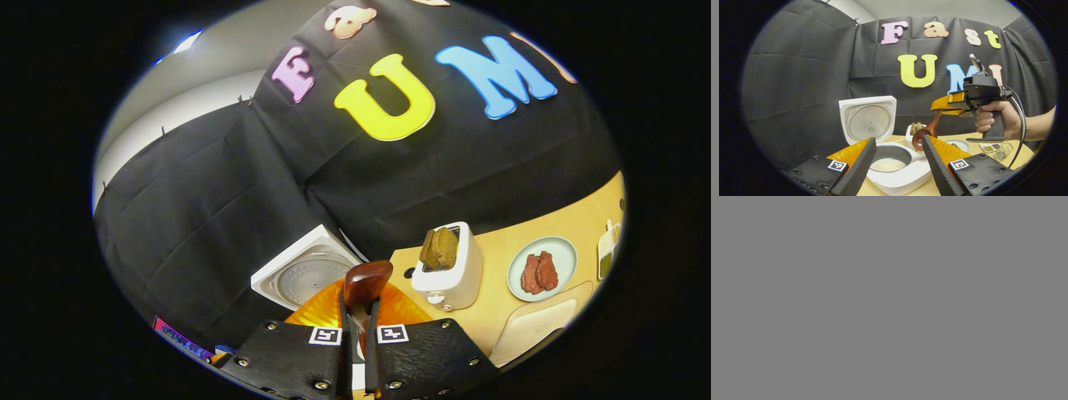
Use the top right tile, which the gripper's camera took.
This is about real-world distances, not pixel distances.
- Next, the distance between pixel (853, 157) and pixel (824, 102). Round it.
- 84 cm
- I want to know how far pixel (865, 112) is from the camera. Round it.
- 41 cm
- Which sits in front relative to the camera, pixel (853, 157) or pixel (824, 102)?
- pixel (853, 157)
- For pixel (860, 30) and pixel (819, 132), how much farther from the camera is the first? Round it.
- 34 cm
